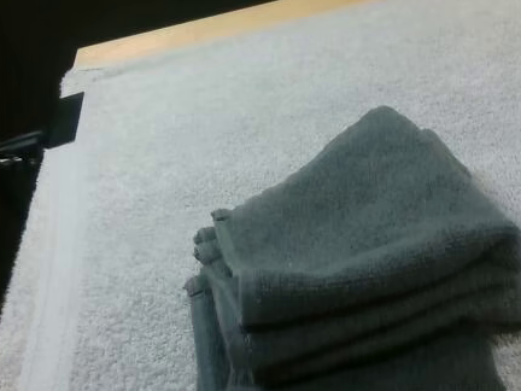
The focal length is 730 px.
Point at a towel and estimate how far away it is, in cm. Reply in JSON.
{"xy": [385, 215], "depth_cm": 38.7}
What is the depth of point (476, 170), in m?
0.48
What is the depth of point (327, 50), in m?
0.60
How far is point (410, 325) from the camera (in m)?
0.35
